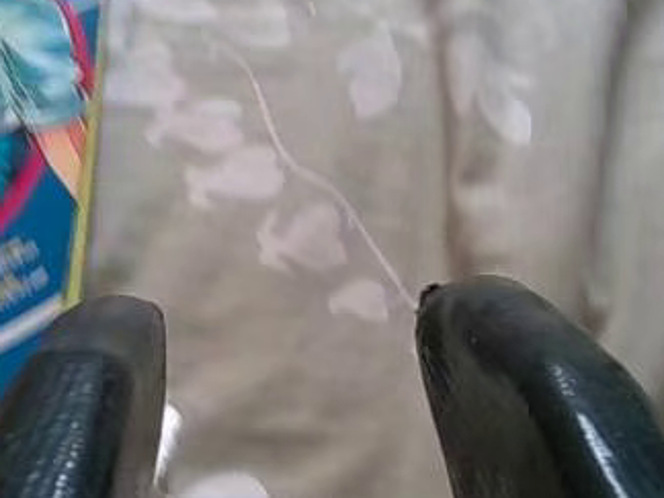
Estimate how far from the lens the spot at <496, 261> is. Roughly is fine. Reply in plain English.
Maybe 0.23 meters.
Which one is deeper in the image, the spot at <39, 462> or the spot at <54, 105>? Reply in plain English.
That would be the spot at <54, 105>.
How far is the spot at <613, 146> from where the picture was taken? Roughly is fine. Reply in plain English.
Roughly 0.26 meters from the viewpoint.
